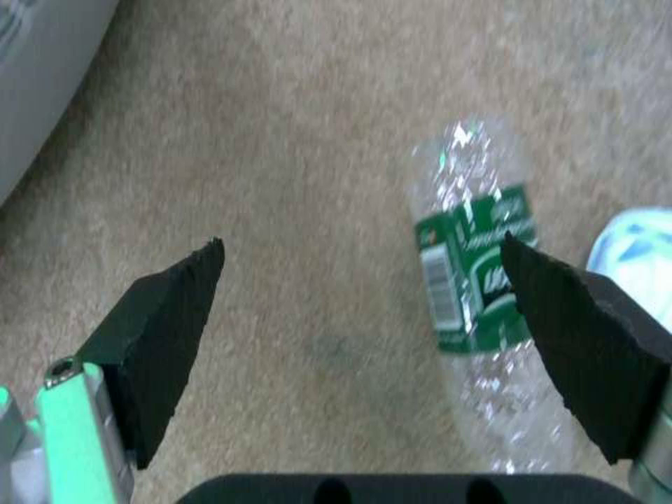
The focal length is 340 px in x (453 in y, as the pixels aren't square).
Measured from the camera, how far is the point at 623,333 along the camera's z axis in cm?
7.6

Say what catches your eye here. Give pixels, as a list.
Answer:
- clear bottle [475,293]

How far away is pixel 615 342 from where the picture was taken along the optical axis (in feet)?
0.26

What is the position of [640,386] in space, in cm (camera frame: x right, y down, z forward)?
(6.5, 2.2, 7.2)

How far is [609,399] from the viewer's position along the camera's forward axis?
7.9cm

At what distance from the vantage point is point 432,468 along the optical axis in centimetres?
20.7

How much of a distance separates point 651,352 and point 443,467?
0.526 feet

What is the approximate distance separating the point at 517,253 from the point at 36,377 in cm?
29.0

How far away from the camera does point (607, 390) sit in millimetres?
80

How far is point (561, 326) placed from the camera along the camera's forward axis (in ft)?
0.31

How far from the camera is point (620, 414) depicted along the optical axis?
0.250 ft

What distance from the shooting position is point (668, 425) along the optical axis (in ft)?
0.22

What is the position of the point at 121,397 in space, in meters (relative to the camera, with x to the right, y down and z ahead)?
(-0.046, 0.024, 0.072)
